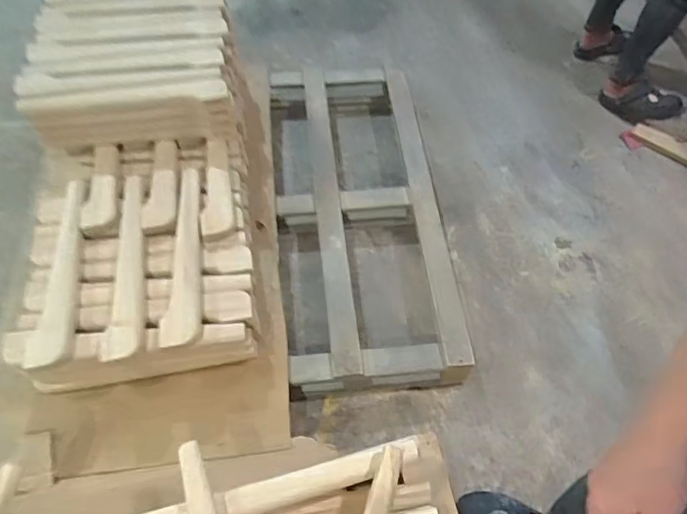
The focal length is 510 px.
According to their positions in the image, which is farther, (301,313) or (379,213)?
(379,213)

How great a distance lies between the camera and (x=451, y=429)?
1088 millimetres

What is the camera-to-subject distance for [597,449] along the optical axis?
1057 mm

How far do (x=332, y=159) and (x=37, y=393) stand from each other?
3.004 ft

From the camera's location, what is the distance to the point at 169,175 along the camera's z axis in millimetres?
1074

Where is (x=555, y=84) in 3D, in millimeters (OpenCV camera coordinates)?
(700, -570, 1672)

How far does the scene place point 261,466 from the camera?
3.113 feet

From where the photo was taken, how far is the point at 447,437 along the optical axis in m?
1.079

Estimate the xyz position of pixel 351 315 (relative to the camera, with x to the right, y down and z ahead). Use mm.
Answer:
(18, 127, 1107)

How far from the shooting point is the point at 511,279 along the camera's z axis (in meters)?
1.294

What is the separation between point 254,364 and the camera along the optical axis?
102.4 centimetres

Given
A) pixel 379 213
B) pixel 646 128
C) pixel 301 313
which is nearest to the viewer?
pixel 301 313

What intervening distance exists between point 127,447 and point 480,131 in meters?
1.262

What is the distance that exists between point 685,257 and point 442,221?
62.6cm

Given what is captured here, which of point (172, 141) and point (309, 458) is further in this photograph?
point (172, 141)

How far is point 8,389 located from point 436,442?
2.690 ft

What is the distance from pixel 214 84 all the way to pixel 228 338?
1.676 feet

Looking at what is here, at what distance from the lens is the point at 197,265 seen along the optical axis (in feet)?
3.259

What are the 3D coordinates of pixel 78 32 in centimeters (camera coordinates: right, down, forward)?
(-54.5, -46.2, 106.7)

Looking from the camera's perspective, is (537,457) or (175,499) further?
(537,457)

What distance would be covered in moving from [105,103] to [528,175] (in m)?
1.104

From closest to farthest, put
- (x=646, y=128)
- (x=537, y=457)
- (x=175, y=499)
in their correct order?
(x=175, y=499) → (x=537, y=457) → (x=646, y=128)

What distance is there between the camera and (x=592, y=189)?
1.454 m
